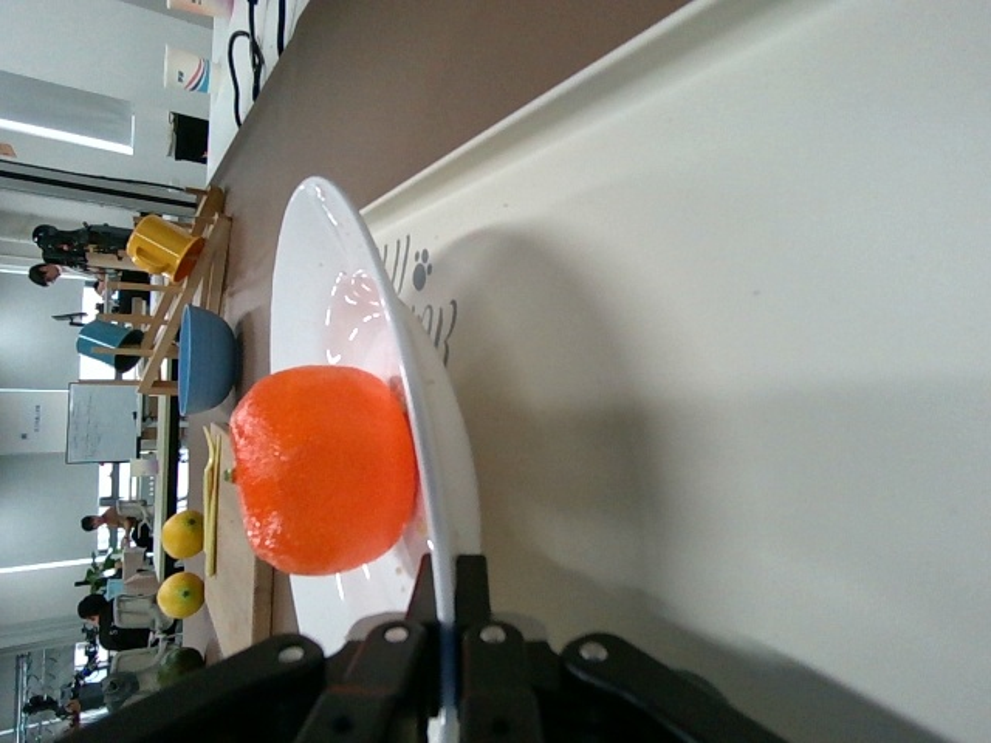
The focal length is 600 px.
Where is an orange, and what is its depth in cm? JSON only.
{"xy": [321, 440], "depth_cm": 17.3}
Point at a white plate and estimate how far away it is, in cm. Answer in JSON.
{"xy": [338, 313], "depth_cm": 24.4}
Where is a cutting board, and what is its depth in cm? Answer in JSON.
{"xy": [239, 588], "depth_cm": 57.3}
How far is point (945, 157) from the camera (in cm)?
9.9
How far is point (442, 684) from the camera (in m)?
0.120
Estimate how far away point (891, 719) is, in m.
0.103
